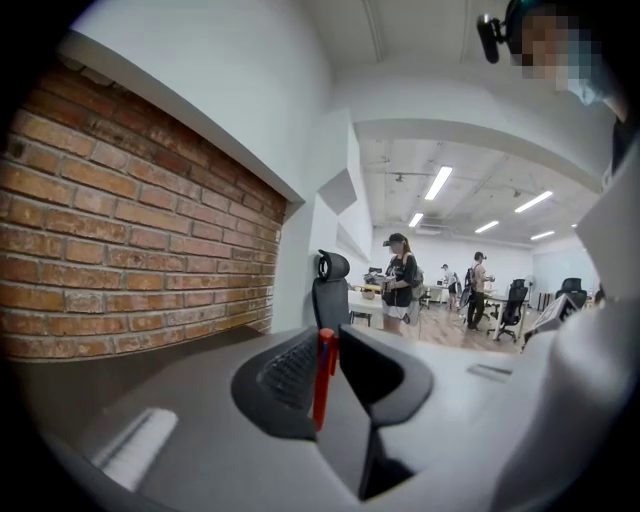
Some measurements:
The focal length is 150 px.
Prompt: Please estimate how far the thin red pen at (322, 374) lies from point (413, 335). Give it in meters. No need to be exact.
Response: 3.05 m.

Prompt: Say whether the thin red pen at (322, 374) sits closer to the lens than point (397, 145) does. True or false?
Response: True.

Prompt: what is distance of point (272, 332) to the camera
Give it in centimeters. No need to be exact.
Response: 79 cm.

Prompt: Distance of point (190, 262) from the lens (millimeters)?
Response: 395 mm.

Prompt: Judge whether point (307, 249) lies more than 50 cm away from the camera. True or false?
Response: True.

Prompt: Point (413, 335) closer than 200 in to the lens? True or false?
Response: True.

